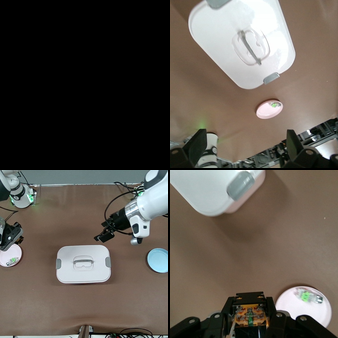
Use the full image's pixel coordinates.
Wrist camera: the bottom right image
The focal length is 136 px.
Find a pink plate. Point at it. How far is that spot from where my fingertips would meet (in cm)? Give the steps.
Where the fingertips would meet: at (250, 304), depth ≈ 16.4 cm
Pink plate: at (293, 303), depth ≈ 47.5 cm
Forward = object depth - fingertip depth = 47.5 - 16.4 = 31.1 cm
Right of the fingertips ≈ 13.2 cm
Down from the fingertips ≈ 11.2 cm
Straight-line distance = sqrt(forward^2 + right^2 + down^2) = sqrt(31.1^2 + 13.2^2 + 11.2^2) = 35.6 cm
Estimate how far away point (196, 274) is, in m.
0.52
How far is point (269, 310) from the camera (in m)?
0.13
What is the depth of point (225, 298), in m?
0.52
